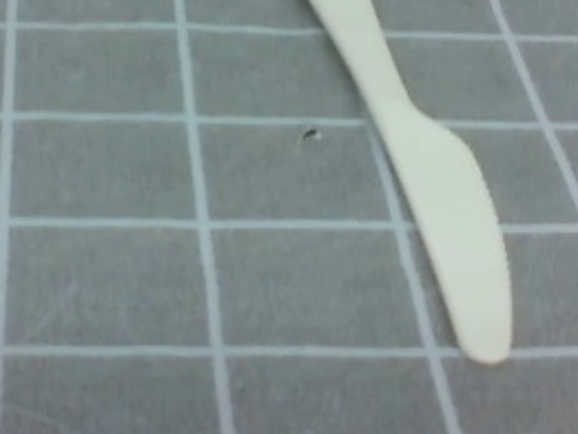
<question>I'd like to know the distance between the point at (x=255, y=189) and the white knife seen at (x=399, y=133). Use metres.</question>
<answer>approx. 0.045 m</answer>
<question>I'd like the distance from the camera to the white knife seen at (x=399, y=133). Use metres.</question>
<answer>approx. 0.364 m</answer>
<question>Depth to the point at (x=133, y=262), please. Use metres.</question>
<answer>approx. 0.322 m</answer>
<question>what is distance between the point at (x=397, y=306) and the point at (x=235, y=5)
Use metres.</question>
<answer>approx. 0.118 m</answer>
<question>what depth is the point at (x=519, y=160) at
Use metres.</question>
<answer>approx. 0.368 m</answer>
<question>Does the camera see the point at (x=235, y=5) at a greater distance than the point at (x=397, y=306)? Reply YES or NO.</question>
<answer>YES</answer>
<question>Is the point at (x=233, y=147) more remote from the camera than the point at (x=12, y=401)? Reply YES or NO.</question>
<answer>YES</answer>
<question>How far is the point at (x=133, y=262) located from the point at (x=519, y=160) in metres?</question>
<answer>approx. 0.112 m</answer>
